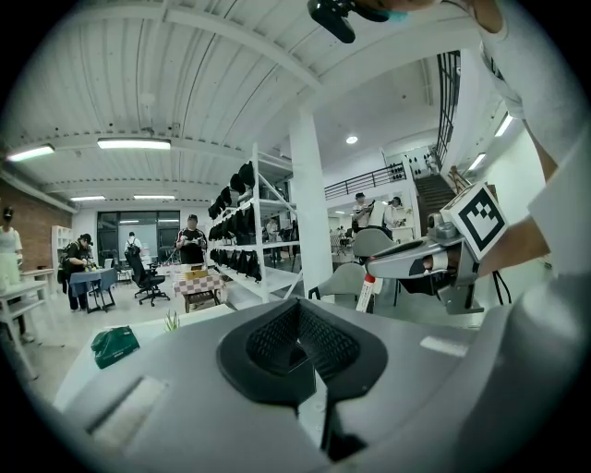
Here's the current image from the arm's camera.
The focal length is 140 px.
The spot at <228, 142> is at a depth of 6.9 feet.
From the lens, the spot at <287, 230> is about 5.1 feet away.
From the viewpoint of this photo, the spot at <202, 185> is 11.5 feet away.
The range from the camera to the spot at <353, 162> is 22.2 feet.
